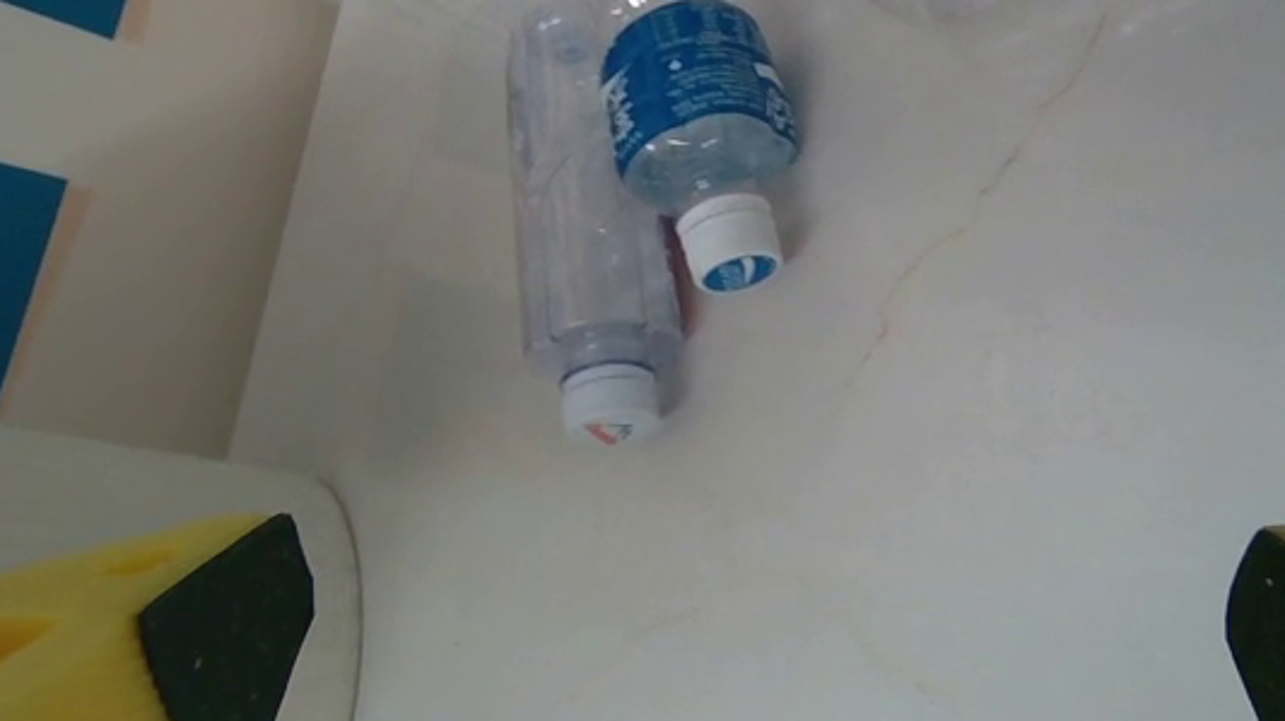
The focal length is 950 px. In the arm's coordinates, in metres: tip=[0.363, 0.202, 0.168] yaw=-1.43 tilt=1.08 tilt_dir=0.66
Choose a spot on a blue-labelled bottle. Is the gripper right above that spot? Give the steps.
Blue-labelled bottle: at (702, 124)
Going straight down, the gripper lands at: (1267, 605)
Error right in the picture ~ -0.124 m
Error up in the picture ~ 0.141 m
Picture right, in the arm's axes = (cos(yaw), sin(yaw)) = (cos(-1.43), sin(-1.43)) = (0.140, -0.990)
Picture up, in the arm's axes = (-sin(yaw), cos(yaw)) = (0.990, 0.140)
Move = error right * picture right + error up * picture up = -0.124 * (0.140, -0.990) + 0.141 * (0.990, 0.140) = (0.122, 0.142) m
Goal = tip + move = (0.363, 0.202) + (0.122, 0.142) = (0.485, 0.344) m
Distance to move = sqrt(0.122**2 + 0.142**2) = 0.187 m
Lined up (within 0.02 m)? 0.187 >= 0.02, so no
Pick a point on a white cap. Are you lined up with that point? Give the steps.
White cap: at (729, 237)
Going straight down, the gripper lands at: (1267, 605)
Error right in the picture ~ -0.126 m
Error up in the picture ~ 0.108 m
Picture right, in the arm's axes = (cos(yaw), sin(yaw)) = (cos(-1.43), sin(-1.43)) = (0.140, -0.990)
Picture up, in the arm's axes = (-sin(yaw), cos(yaw)) = (0.990, 0.140)
Move = error right * picture right + error up * picture up = -0.126 * (0.140, -0.990) + 0.108 * (0.990, 0.140) = (0.089, 0.140) m
Goal = tip + move = (0.363, 0.202) + (0.089, 0.140) = (0.452, 0.342) m
Distance to move = sqrt(0.089**2 + 0.140**2) = 0.166 m
Lined up (within 0.02 m)? 0.166 >= 0.02, so no
